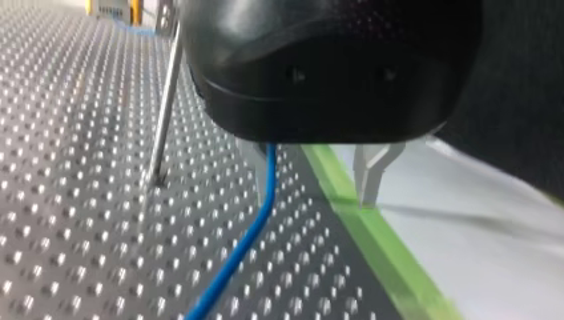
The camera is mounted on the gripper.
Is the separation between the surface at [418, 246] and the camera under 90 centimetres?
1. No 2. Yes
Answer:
2.
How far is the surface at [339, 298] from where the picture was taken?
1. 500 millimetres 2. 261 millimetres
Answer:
2.
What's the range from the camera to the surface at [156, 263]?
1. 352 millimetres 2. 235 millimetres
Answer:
2.
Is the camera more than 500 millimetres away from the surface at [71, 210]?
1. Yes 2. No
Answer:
2.
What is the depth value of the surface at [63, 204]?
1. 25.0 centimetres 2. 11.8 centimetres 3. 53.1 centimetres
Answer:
1.
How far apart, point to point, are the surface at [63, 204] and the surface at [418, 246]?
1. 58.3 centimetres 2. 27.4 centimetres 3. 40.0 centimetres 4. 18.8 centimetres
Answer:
2.
